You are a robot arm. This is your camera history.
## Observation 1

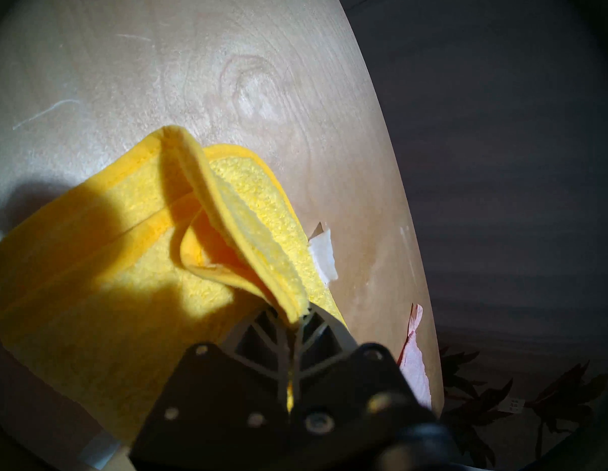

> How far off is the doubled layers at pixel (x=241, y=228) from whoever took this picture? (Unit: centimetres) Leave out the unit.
10.1
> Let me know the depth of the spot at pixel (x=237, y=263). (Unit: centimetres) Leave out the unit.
10.8
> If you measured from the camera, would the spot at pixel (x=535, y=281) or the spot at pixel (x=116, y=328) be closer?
spot at pixel (x=116, y=328)
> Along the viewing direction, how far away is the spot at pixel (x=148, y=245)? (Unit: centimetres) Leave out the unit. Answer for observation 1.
9.2
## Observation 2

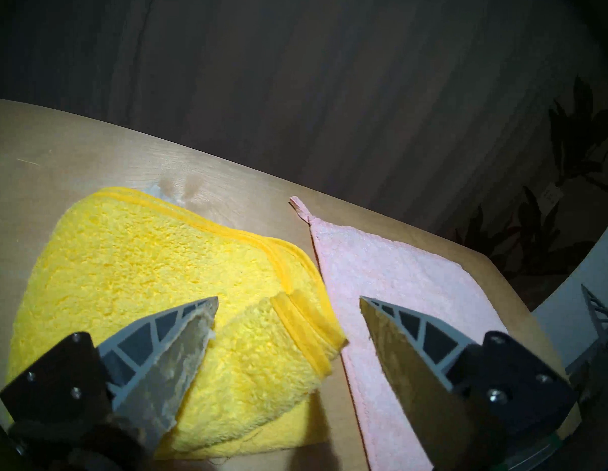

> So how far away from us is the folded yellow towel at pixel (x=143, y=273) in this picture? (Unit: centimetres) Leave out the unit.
12.3
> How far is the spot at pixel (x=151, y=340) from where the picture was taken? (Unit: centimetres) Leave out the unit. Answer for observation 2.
7.7
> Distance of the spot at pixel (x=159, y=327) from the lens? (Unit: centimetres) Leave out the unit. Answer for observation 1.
9.4
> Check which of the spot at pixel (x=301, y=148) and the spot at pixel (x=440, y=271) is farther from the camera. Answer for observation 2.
spot at pixel (x=301, y=148)
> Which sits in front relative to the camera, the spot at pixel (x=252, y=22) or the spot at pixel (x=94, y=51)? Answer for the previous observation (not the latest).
spot at pixel (x=94, y=51)
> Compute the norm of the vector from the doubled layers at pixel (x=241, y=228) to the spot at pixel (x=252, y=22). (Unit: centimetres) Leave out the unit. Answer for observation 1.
14.4
